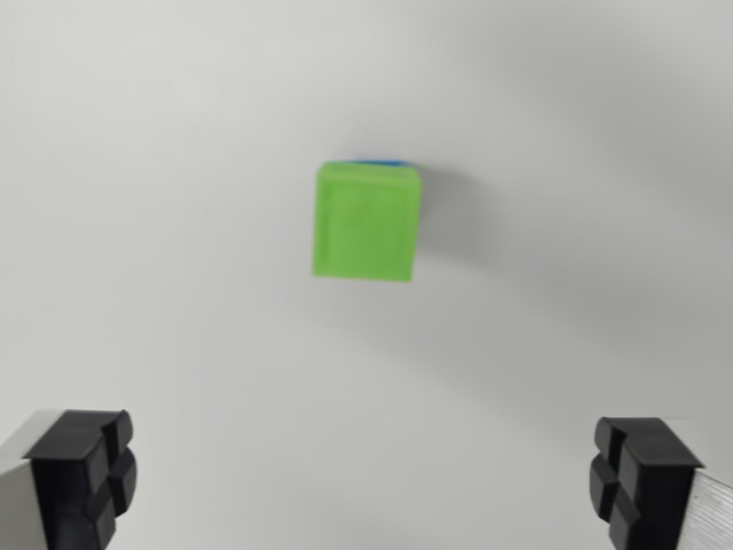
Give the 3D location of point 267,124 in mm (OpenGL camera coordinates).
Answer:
(-72, 102, -388)

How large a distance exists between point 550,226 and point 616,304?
7.7 centimetres

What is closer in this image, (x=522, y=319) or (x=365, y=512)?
(x=522, y=319)

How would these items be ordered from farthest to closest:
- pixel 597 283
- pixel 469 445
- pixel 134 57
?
pixel 469 445
pixel 597 283
pixel 134 57

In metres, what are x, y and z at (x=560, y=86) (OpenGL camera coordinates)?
(0.120, 0.124, -0.381)

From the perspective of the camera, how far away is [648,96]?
1.252 feet

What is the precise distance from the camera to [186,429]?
44.8 centimetres

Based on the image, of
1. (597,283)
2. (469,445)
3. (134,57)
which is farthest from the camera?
(469,445)

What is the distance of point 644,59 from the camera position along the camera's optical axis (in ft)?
1.232

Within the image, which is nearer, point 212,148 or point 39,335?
point 212,148

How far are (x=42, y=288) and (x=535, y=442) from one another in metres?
0.382

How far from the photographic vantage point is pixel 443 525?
1.543ft

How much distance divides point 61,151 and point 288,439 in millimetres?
260

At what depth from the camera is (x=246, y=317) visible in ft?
1.391

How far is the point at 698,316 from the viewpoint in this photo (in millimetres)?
422

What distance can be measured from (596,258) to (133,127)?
329mm

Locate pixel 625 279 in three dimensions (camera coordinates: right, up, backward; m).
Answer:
(0.178, -0.001, -0.415)

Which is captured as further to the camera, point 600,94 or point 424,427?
point 424,427

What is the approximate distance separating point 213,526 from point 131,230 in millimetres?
246

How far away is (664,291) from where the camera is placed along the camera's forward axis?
0.417 m

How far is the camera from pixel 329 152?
393mm

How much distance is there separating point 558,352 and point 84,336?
0.349 m

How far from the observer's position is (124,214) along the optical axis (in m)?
0.404
